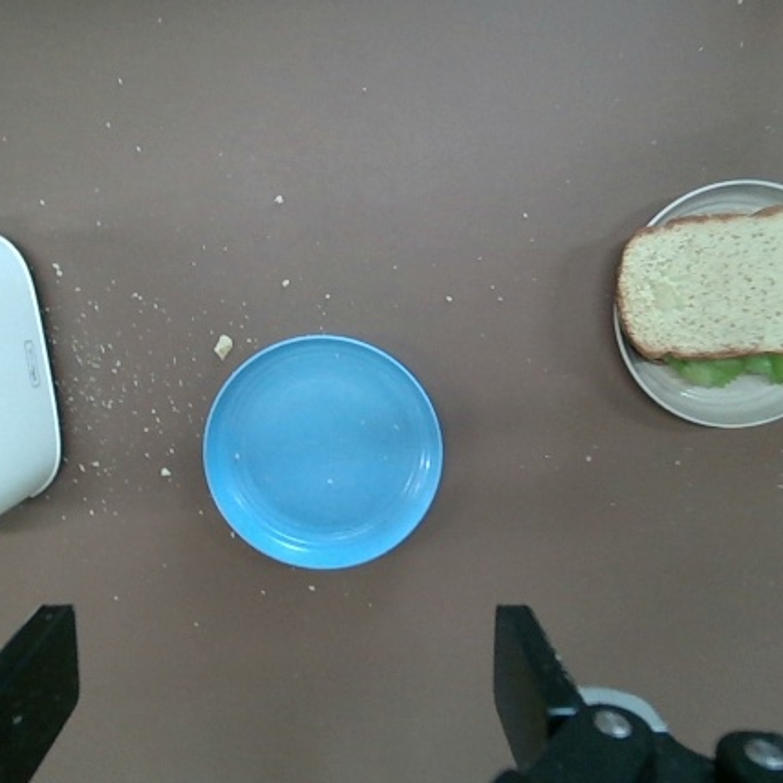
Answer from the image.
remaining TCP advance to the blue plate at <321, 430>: 17.0 in.
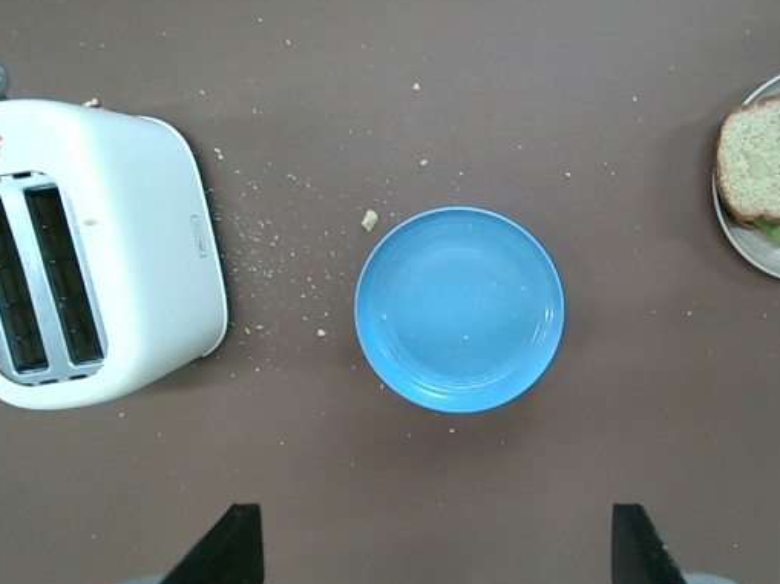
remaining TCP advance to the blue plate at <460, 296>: 16.3 in.
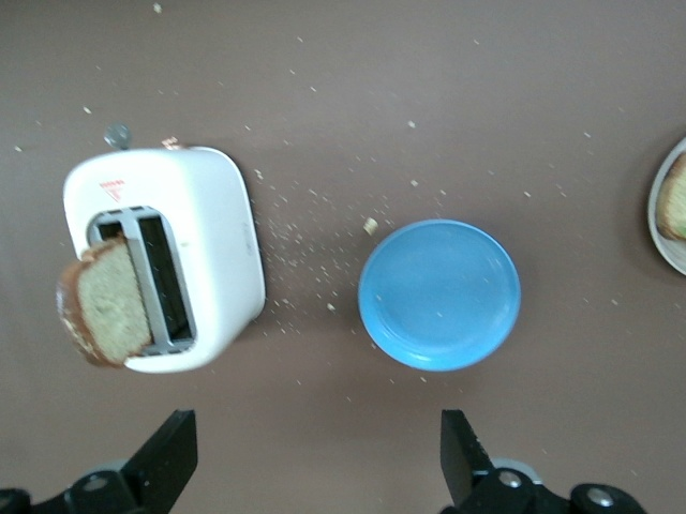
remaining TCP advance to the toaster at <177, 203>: 8.7 in.
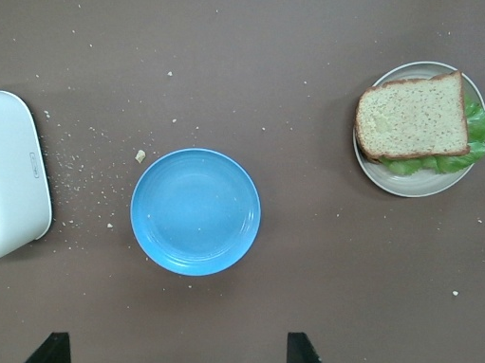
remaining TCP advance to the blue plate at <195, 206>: 16.3 in.
